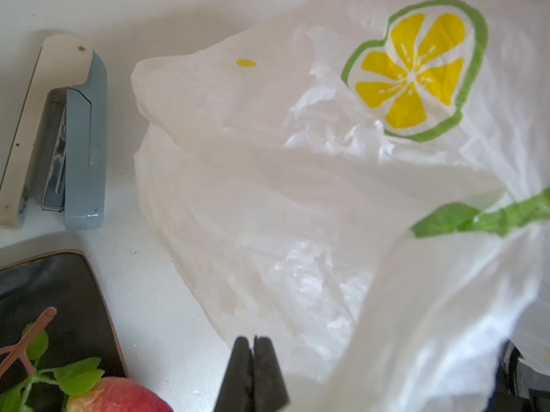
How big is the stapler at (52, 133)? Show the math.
Physical size ≈ 13.7 cm
Edges: (48, 210), (59, 34)
Size in pixels = √((59 - 48)² + (210 - 34)²) = 176 px
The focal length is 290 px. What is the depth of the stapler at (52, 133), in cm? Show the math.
Depth = focal length · physical size / size in pixels = 290 · 13.7 / 176 = 22.6 cm
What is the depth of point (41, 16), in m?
0.28
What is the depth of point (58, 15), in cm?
28.6
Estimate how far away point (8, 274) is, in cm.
19.9
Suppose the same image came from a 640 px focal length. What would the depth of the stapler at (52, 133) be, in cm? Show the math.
Depth = focal length · physical size / size in pixels = 640 · 13.7 / 176 = 49.8 cm
